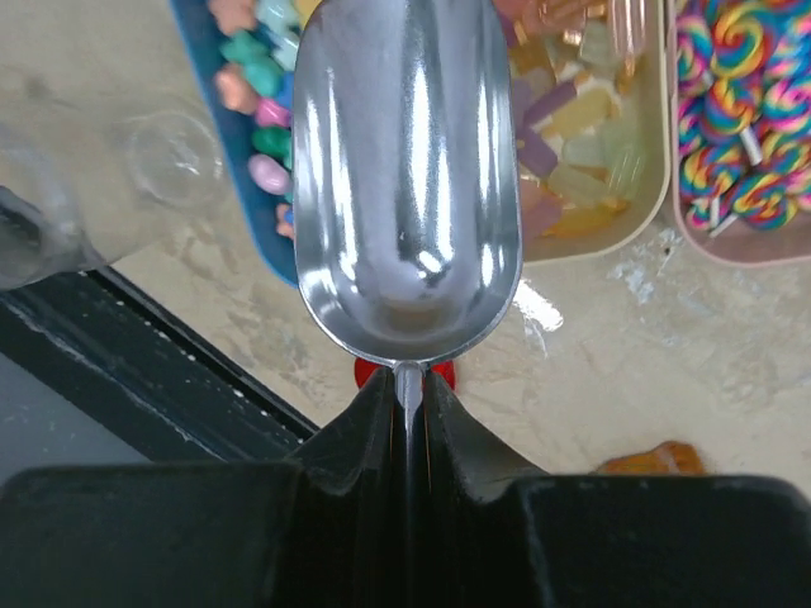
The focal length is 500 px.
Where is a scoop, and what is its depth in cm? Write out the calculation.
Pixel: (407, 180)
Endpoints: (294, 205), (517, 199)
Size in pixels = √((517 - 294)² + (205 - 199)²) = 223 px
Actual size ≈ 5.6 cm
Depth = focal length · actual size / size in pixels = 500 · 5.6 / 223 = 12.6 cm
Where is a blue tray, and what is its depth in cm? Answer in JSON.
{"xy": [200, 34], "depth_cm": 23.4}
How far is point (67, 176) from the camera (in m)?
0.188
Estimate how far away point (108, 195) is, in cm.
21.4
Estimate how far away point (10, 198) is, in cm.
17.4
